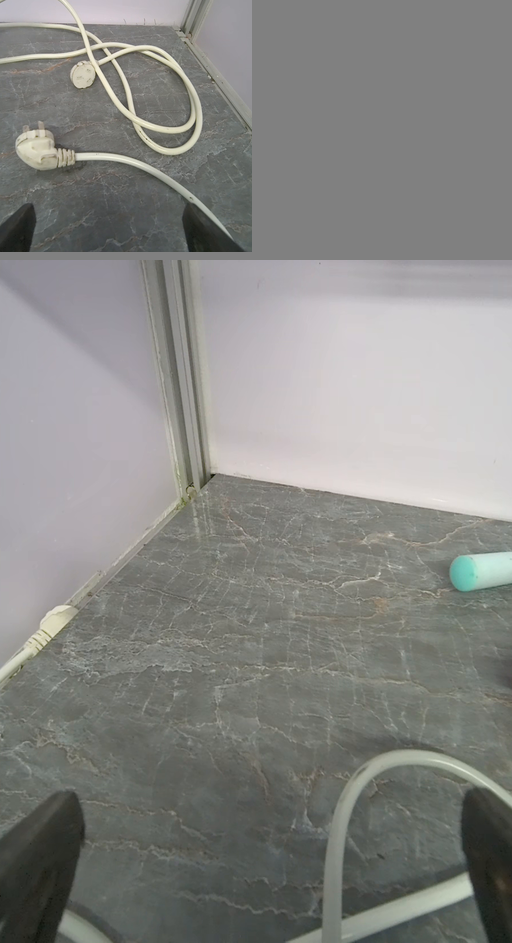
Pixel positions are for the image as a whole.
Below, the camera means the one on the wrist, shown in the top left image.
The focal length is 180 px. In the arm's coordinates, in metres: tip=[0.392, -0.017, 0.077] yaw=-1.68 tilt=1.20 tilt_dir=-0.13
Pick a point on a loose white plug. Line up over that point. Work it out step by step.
Loose white plug: pixel (37, 153)
Spot straight below the gripper: (102, 237)
Error right in the picture ~ -0.060 m
Error up in the picture ~ 0.056 m
Picture right, in the arm's axes = (cos(yaw), sin(yaw)) = (cos(-1.68), sin(-1.68)) = (-0.109, -0.994)
Picture up, in the arm's axes = (-sin(yaw), cos(yaw)) = (0.994, -0.109)
Move = error right * picture right + error up * picture up = -0.060 * (-0.109, -0.994) + 0.056 * (0.994, -0.109) = (0.062, 0.054) m
Target = tip + move = (0.392, -0.017) + (0.062, 0.054) = (0.454, 0.037) m
Length of the move = sqrt(0.062**2 + 0.054**2) = 0.082 m
Lined up to begin with (within 0.02 m)? 0.082 >= 0.02, so no
